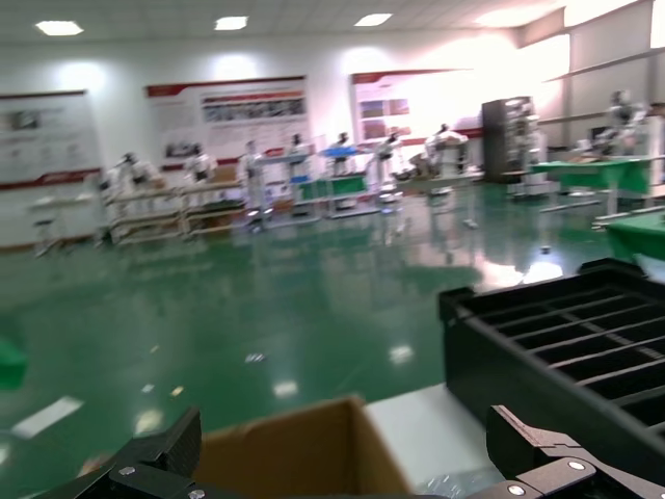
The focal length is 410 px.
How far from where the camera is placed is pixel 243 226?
680.9cm

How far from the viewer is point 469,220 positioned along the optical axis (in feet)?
18.252

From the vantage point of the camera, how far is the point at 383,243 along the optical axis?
16.351 feet

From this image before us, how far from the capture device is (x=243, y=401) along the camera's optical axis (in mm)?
2146

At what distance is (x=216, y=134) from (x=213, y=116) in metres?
0.297

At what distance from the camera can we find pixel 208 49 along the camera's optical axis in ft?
22.177

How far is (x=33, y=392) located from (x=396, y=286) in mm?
2653

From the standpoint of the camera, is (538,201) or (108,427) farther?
(538,201)

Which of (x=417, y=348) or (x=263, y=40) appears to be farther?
(x=263, y=40)

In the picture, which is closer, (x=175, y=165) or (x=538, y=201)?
(x=538, y=201)

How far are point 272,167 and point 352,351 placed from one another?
505.2 cm

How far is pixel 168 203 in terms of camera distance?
6724 millimetres

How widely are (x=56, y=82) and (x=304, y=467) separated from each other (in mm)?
7590

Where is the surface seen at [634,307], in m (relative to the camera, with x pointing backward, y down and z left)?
(-0.615, 0.091, -0.465)

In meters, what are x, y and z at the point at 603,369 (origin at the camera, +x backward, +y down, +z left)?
(-0.482, 0.146, -0.327)

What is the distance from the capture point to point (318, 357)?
252.1 centimetres

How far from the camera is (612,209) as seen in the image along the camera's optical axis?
4.838 metres
